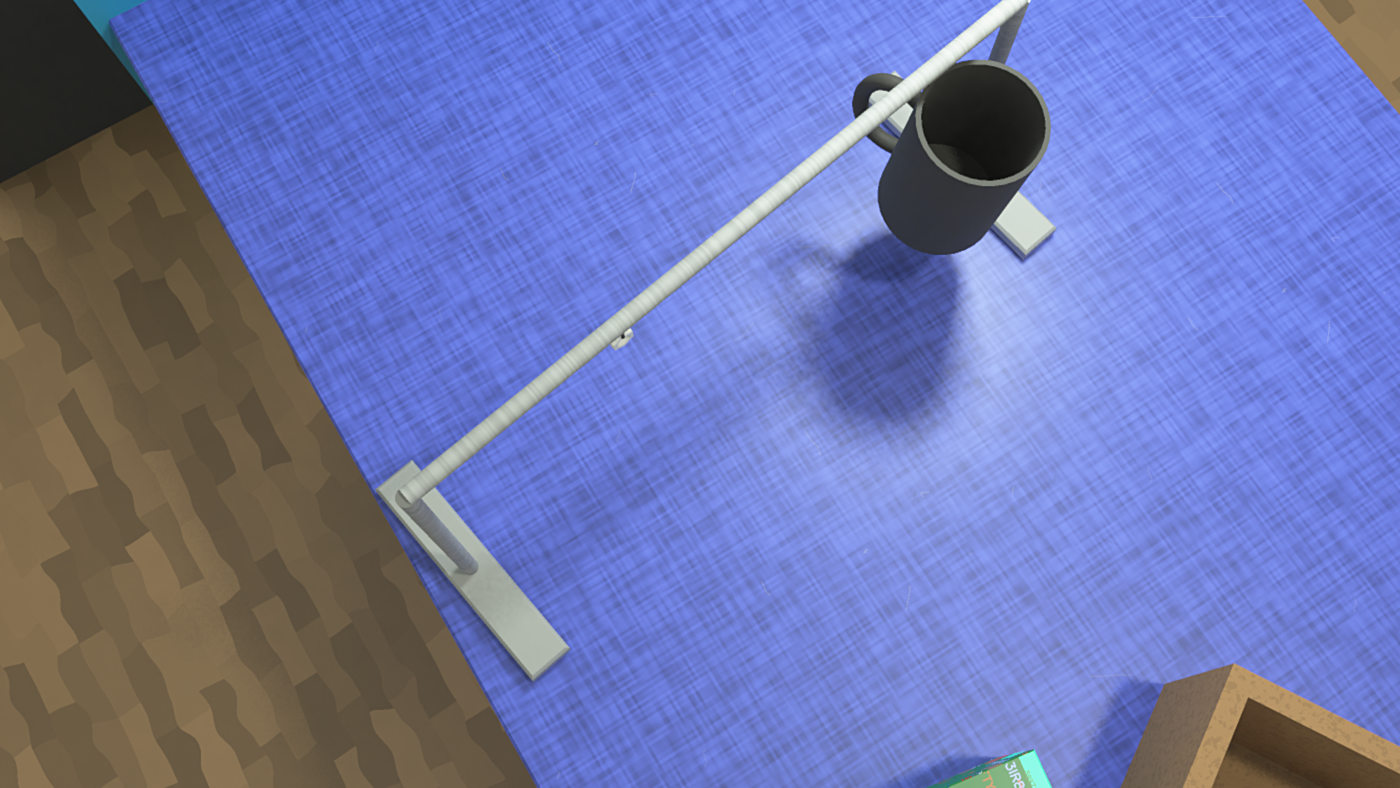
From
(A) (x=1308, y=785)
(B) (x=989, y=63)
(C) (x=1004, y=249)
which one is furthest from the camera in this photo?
(C) (x=1004, y=249)

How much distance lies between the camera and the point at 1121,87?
0.990m

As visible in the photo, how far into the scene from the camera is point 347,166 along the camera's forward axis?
97.4 cm

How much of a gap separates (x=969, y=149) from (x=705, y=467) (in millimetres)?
262

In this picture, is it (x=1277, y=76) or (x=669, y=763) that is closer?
(x=669, y=763)

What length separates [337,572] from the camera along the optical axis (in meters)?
1.767

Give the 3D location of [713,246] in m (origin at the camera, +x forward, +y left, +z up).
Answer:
(0.723, -0.007, 0.076)

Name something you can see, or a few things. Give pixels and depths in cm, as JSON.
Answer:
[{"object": "mug", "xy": [971, 139], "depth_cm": 86.2}]

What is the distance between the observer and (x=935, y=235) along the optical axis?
0.836 m

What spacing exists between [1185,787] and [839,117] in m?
0.498

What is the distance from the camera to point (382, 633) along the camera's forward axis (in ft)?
5.722

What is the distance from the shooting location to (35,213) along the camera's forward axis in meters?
1.913

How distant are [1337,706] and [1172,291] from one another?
285mm

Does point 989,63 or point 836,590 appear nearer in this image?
point 989,63

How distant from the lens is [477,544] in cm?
88.4

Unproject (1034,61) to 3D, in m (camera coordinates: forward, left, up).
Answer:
(0.997, -0.239, 0.237)

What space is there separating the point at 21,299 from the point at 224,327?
28.0cm

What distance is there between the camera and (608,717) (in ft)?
2.835
